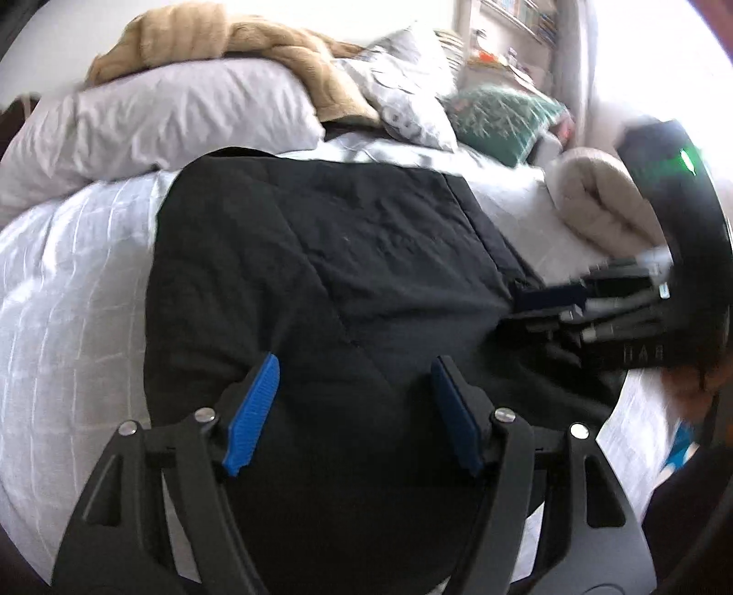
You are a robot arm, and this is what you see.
How far is the point at <131, 231> from me, looking through this camera? [mm]
Answer: Approximately 263 mm
Can you tell if the point at <127, 250> is closer to the camera than the point at <298, 219>? (yes/no)
Answer: No
the point at <307, 75> or the point at <354, 246> nearer to camera
Answer: The point at <354, 246>
300 mm: is the point at <515, 232> farther than that from the camera? (yes/no)
Answer: Yes
For this image, determine the depth of the point at <385, 438>. [mm]
Answer: Approximately 105 mm
How far is the point at <131, 231> located from the point at <354, 246>? [mm]
Answer: Approximately 301 mm
How far is the point at <385, 438> away from the point at <307, 75>? [mm]
Answer: Approximately 594 mm
